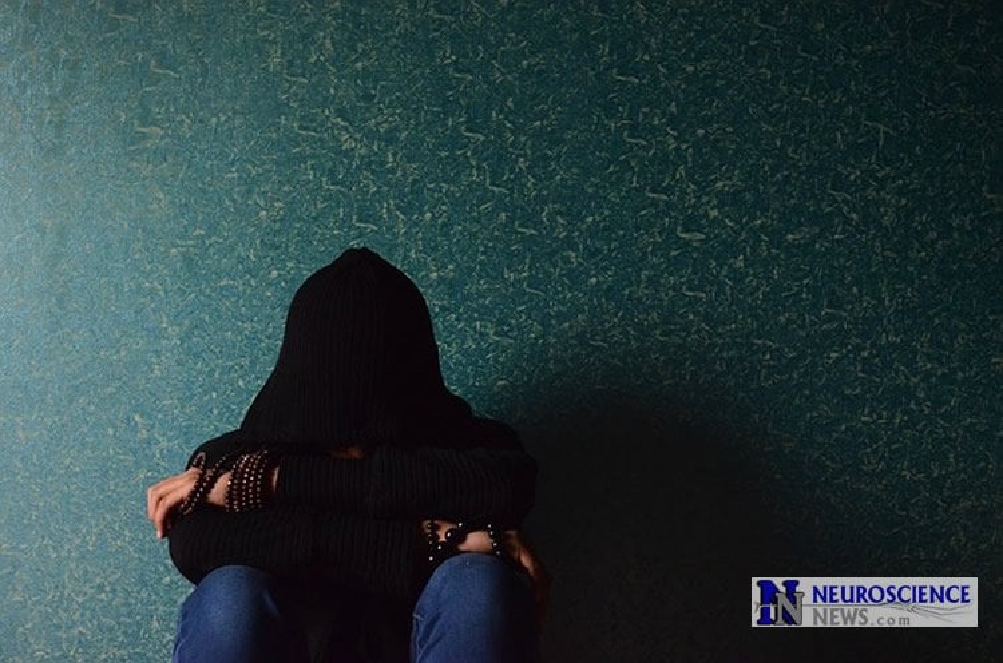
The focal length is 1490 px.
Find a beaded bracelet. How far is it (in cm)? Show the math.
Position in the image: (458, 540)
Opposite edges: (428, 542), (500, 536)
Size in the image = sqrt((500 - 428)^2 + (542 - 536)^2) = 72 px
Physical size: about 8.4 cm
Depth = focal length * physical size / size in the image = 1490 * 8.4 / 72 = 173.8 cm
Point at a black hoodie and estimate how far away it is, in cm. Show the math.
Position in the image: (365, 409)
Opposite edges: (298, 575), (421, 297)
Size in the image = sqrt((421 - 298)^2 + (575 - 297)^2) = 304 px
Physical size: about 37.3 cm
Depth = focal length * physical size / size in the image = 1490 * 37.3 / 304 = 182.8 cm
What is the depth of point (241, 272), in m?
2.117
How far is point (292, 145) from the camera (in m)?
2.117
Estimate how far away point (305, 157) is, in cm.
211.6
